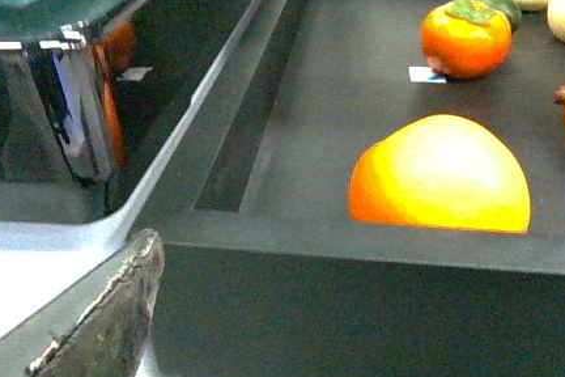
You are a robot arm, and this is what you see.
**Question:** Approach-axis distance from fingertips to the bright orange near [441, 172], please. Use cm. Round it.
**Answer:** around 12 centimeters

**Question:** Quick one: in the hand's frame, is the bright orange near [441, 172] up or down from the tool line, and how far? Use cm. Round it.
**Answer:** 6 centimeters down

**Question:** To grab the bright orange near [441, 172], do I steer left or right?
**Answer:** right

